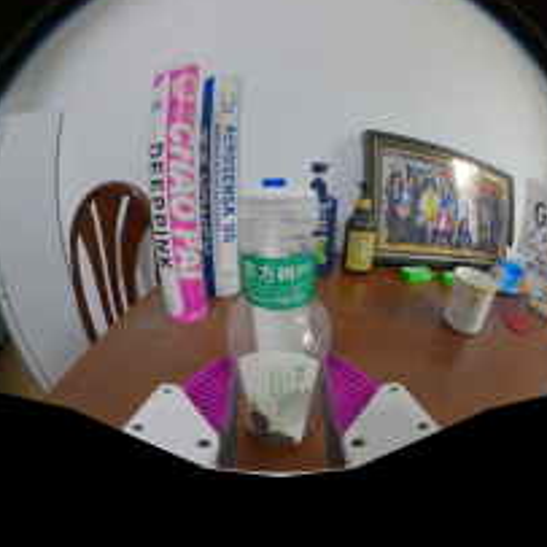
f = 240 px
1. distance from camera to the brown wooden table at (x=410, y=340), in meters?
I'd say 0.294 m.
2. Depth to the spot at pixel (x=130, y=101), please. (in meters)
Around 0.489 m.
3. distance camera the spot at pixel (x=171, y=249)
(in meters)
It's about 0.289 m away.
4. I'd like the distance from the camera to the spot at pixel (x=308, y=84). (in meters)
About 0.473 m from the camera.
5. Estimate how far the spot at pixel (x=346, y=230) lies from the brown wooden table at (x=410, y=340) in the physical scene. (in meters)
The distance is about 0.274 m.
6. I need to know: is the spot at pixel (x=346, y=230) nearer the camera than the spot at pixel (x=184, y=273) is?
no
